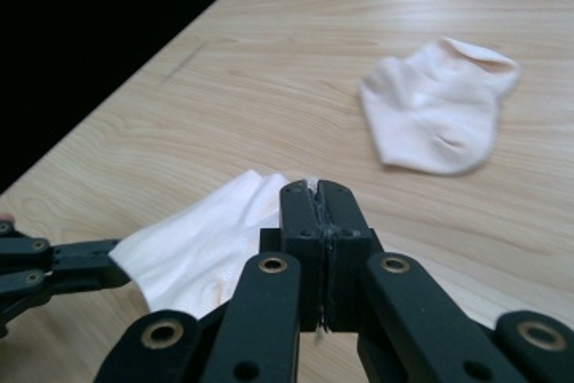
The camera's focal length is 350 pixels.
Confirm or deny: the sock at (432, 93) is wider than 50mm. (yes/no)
Yes.
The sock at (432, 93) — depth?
Roughly 0.230m.
